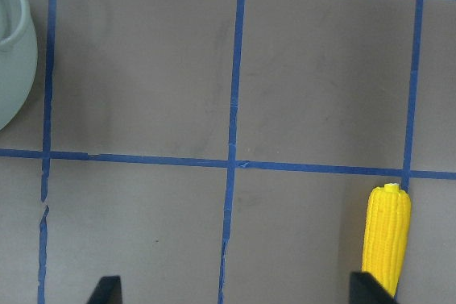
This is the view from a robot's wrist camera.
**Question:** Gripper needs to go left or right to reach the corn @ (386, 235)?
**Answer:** right

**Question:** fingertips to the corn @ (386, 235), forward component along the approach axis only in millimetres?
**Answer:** 302 mm

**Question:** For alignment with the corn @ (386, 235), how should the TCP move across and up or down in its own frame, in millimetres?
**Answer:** right by 211 mm, down by 84 mm

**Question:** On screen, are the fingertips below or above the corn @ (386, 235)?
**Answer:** below

